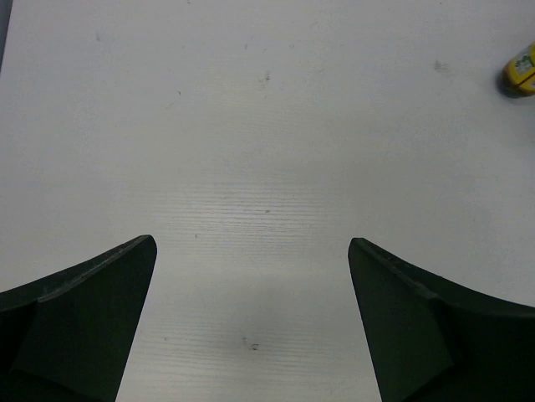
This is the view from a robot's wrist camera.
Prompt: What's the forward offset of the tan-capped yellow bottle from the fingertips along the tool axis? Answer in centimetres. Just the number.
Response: 23.5

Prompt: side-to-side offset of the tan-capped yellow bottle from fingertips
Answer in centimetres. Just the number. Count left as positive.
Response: -26.6

